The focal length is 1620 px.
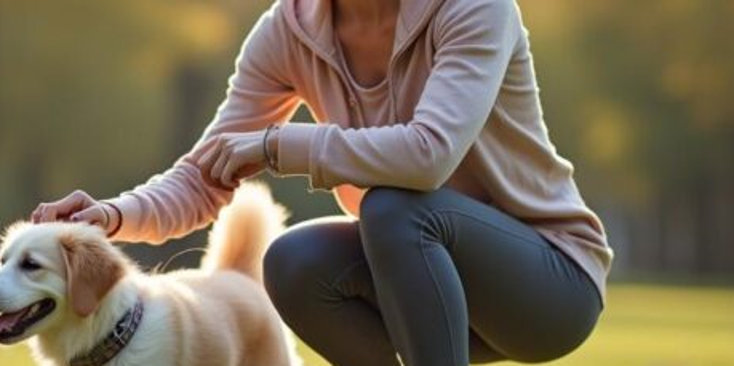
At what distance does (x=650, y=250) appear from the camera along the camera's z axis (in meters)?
50.4

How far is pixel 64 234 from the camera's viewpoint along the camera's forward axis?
4.23m

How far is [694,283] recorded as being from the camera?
32932 millimetres

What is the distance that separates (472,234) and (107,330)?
100cm

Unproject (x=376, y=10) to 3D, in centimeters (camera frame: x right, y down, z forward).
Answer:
(3, -48, 445)

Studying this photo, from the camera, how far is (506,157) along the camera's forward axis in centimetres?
435

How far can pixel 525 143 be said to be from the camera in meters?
4.36

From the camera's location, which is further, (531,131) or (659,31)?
(659,31)

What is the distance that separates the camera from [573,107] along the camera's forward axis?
110 feet

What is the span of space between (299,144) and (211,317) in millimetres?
771

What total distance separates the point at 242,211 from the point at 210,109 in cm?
2600

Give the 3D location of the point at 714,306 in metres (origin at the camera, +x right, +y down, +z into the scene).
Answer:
(4.64, 1.65, 22.07)

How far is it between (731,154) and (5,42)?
14147 mm

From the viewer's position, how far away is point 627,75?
101ft

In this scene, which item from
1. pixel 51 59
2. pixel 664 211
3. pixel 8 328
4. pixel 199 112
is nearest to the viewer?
pixel 8 328

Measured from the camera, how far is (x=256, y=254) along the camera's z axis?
513cm

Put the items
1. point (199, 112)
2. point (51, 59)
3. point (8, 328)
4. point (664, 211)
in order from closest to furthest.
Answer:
point (8, 328)
point (51, 59)
point (199, 112)
point (664, 211)

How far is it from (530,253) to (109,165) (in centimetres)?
2927

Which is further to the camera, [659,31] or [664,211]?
[664,211]

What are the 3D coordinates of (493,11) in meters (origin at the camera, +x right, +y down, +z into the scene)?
(0.32, -0.44, 4.17)

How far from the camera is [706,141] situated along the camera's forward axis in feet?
101

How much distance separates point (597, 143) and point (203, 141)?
29411 mm
